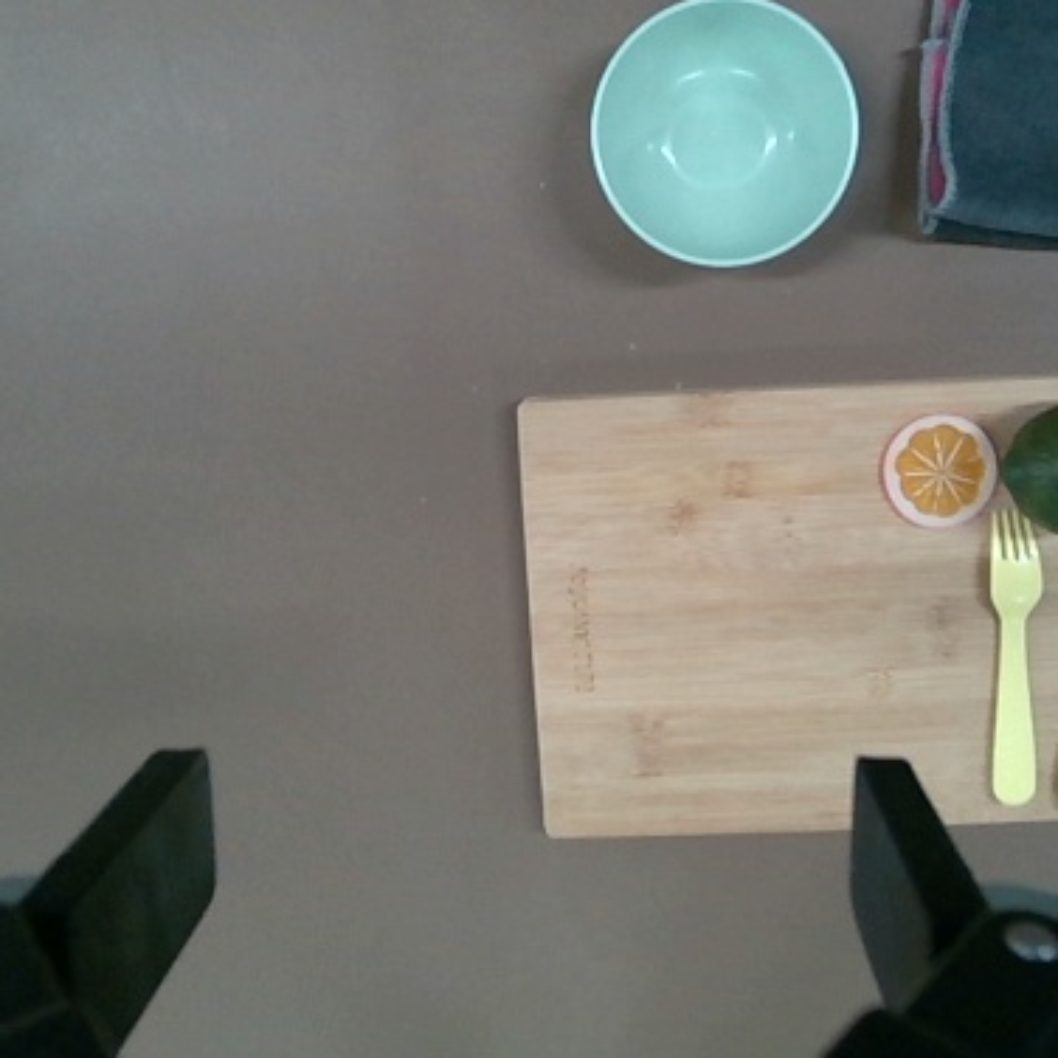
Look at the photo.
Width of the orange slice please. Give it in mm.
roughly 55 mm

